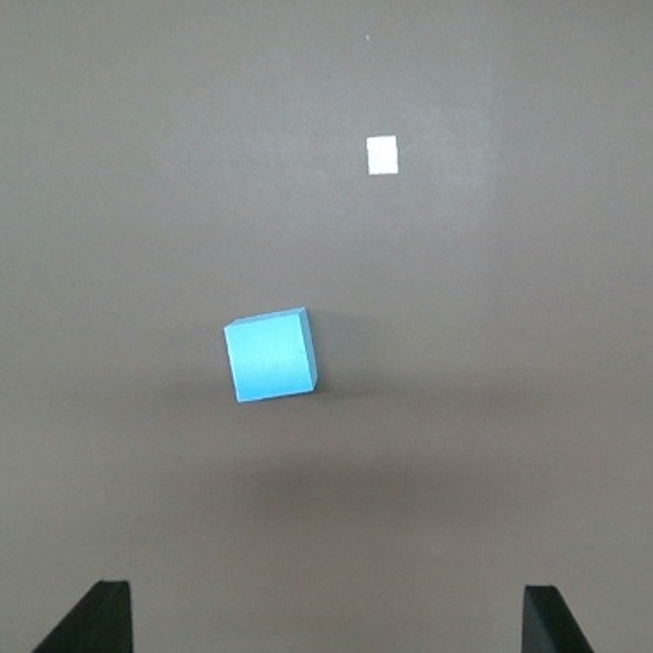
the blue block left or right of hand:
left
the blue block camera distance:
526 millimeters
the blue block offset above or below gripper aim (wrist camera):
up by 30 millimeters
